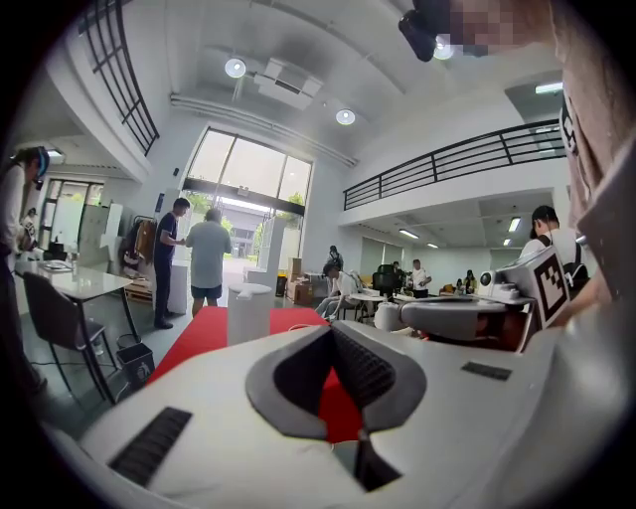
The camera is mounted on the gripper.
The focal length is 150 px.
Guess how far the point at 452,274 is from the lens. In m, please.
4.53 metres.

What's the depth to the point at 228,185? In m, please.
3.08 metres.

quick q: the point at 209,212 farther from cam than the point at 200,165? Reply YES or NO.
NO.

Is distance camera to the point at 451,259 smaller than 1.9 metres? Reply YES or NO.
NO.

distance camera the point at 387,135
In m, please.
3.31 metres.

